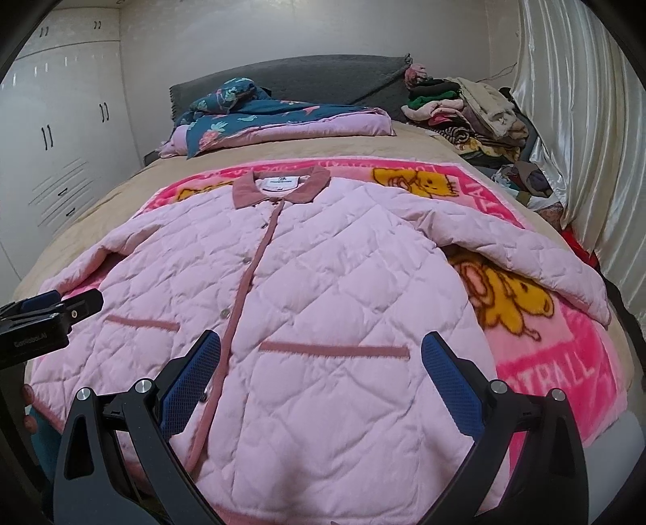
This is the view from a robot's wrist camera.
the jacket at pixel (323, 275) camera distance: 29.7 centimeters
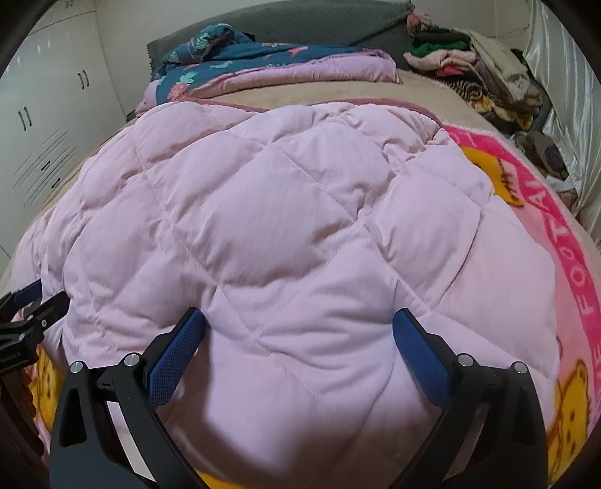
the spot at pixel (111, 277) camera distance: 9.9 centimeters
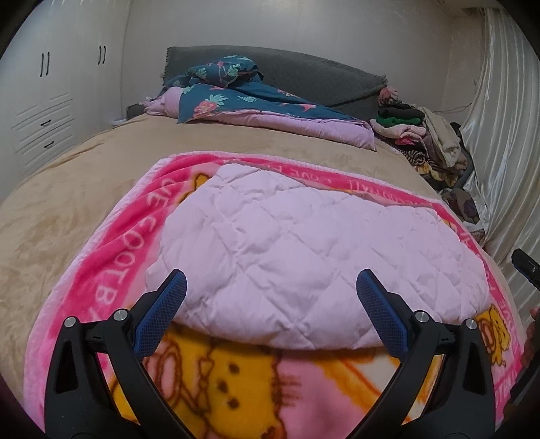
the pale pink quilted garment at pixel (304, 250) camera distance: 23.5 centimeters
